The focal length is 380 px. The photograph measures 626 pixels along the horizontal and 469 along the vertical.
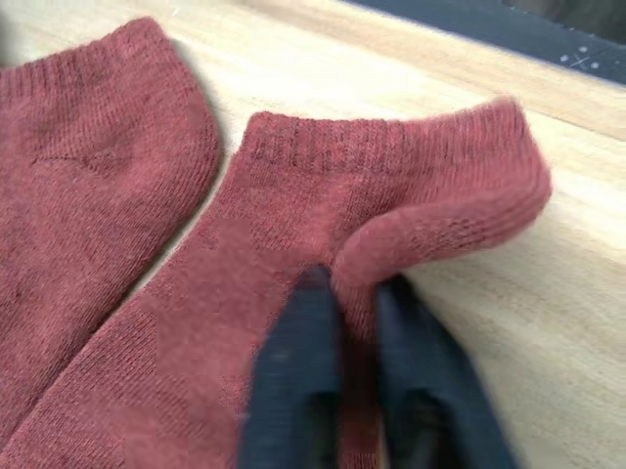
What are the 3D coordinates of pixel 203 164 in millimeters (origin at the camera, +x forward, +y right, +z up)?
(116, -33, 20)

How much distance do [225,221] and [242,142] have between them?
25mm

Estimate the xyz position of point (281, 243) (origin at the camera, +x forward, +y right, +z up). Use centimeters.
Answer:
(10.2, -0.8, -0.3)

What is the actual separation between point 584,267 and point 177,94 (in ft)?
0.44

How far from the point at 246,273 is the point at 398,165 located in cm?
4.8

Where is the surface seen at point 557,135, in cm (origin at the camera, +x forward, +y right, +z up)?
(11.8, 7.7, 3.0)

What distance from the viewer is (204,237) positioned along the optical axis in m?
0.10

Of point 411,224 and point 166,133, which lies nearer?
point 411,224

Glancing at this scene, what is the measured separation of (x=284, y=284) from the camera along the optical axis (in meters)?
0.10

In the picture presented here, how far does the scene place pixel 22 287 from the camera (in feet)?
0.36

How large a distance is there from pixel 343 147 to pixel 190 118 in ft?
0.17

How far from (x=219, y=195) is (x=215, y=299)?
2.9cm

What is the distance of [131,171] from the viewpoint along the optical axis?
0.12 meters

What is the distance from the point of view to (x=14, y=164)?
0.12 meters

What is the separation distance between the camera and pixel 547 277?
103mm

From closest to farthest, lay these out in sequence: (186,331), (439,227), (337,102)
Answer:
(439,227), (186,331), (337,102)

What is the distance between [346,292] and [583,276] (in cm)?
7.2

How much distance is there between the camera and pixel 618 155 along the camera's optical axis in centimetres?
11.2

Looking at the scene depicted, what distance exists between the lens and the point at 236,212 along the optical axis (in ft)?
0.35

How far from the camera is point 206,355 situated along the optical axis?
0.09 m

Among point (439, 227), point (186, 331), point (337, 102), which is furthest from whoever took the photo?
point (337, 102)

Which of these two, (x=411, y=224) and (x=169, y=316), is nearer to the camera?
(x=411, y=224)

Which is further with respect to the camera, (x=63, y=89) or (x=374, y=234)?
(x=63, y=89)
